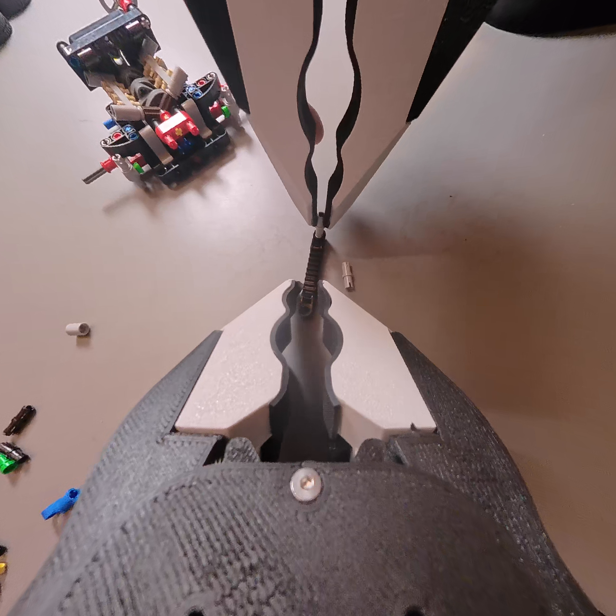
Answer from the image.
Check which of the point at (x=153, y=469) and the point at (x=139, y=77) is farther from the camera.
Answer: point at (x=139, y=77)
What's the depth to the point at (x=53, y=219)? Give it in cm.
Answer: 18.0
If I'm looking through this camera, how far away is the point at (x=167, y=408)? Give it in cm.
Answer: 6.8
